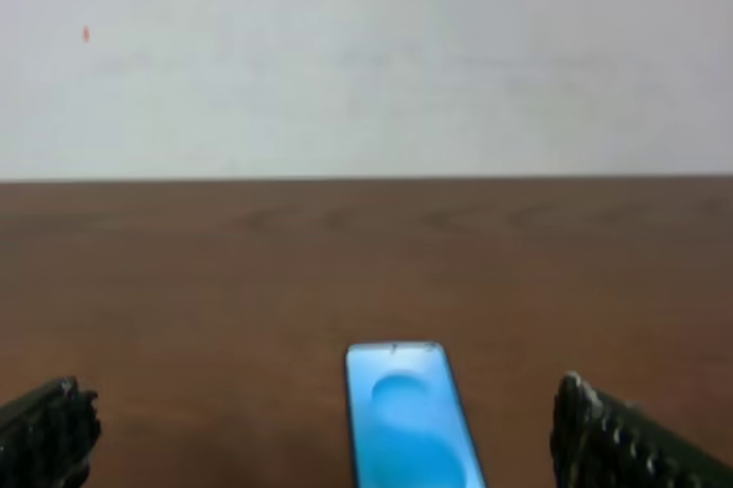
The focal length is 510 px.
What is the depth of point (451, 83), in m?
0.58
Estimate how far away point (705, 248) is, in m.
0.52
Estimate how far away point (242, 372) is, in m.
0.37
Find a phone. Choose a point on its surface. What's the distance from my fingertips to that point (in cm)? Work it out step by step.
Where the fingertips would meet: at (324, 411), depth ≈ 9.5 cm
Phone: at (416, 468), depth ≈ 29.9 cm
Ahead = object depth − fingertip depth = 29.9 − 9.5 = 20.4 cm
Right of the fingertips ≈ 5.2 cm
Down from the fingertips ≈ 10.6 cm
Total distance = √(ahead² + right² + down²) = √(20.4² + 5.2² + 10.6²) = 23.6 cm
